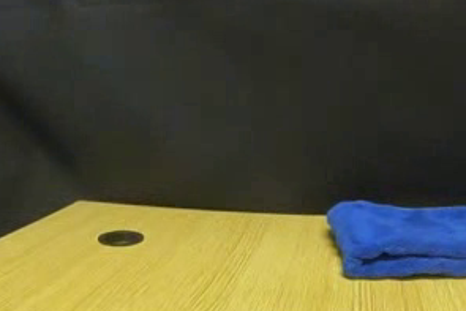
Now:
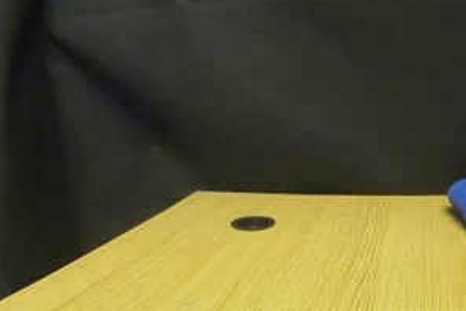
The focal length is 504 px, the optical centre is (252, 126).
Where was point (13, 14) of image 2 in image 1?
out of view
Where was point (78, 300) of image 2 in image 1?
out of view
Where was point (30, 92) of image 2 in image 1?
out of view
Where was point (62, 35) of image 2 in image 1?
out of view
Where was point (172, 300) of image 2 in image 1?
out of view
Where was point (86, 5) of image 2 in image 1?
out of view
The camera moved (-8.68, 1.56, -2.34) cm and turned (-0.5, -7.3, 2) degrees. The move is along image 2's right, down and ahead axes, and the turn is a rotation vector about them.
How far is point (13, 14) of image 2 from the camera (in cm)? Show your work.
In image 1: out of view, so can't triangulate
Depth ≈ 71.2 cm
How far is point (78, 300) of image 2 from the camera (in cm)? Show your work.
In image 1: out of view, so can't triangulate
Depth ≈ 41.2 cm
